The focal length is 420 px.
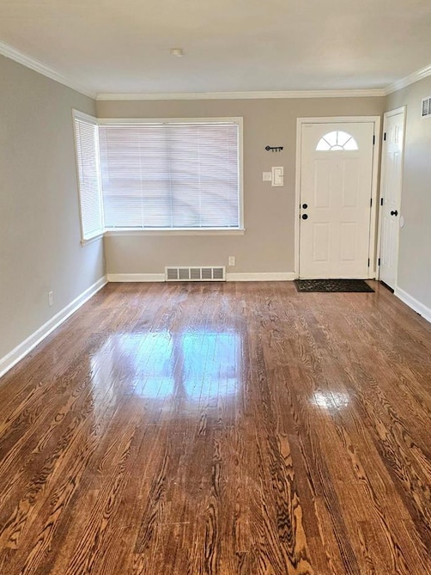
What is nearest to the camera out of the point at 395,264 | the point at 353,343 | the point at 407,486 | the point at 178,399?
the point at 407,486

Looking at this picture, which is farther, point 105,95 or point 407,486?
point 105,95

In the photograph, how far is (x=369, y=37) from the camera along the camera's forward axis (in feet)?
9.66

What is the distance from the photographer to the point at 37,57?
136 inches

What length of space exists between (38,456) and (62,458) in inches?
5.5

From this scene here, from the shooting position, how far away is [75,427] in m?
2.64

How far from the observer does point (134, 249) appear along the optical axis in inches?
230

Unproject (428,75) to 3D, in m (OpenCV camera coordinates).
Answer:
(2.13, -2.11, 3.92)

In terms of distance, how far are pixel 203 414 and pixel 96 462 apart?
693 millimetres

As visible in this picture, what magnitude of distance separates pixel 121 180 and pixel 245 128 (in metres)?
1.82

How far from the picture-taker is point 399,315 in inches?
171

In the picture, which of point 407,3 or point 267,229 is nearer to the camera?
point 407,3

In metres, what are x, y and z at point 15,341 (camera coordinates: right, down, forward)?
(-1.65, 0.44, 3.54)

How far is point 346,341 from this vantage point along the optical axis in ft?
12.3

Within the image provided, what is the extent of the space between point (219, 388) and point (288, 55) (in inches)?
110

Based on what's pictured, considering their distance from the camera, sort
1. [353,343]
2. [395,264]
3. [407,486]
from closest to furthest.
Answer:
[407,486]
[353,343]
[395,264]

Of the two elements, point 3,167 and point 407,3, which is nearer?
point 407,3

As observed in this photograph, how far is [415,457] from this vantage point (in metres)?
2.27

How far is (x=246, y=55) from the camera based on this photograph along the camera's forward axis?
3413mm

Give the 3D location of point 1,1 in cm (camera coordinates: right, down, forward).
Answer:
(-123, -164, 231)

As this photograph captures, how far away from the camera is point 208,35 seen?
2900 millimetres

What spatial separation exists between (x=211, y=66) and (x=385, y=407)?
3.28m

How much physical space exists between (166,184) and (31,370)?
3.11 meters
